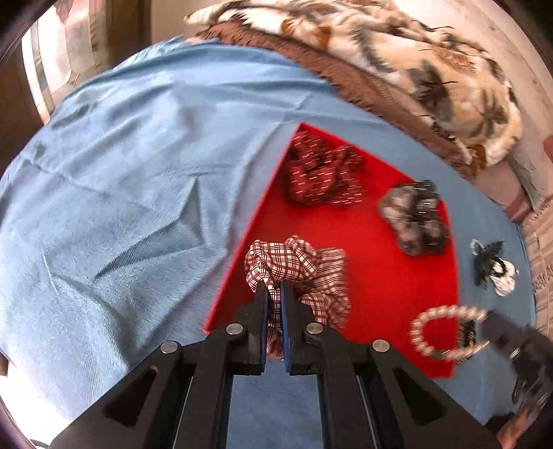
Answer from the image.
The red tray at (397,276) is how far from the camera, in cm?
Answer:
Somewhere near 18.9 centimetres.
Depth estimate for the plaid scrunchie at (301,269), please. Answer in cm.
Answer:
Depth: 13.1 centimetres.
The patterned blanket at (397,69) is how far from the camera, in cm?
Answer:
Approximately 27.2 centimetres.
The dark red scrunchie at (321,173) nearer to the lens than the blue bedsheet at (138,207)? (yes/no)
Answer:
No
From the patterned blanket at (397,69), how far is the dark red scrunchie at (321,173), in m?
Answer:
Around 0.338 metres.
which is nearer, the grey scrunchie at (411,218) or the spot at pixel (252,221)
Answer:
The spot at pixel (252,221) is in front.
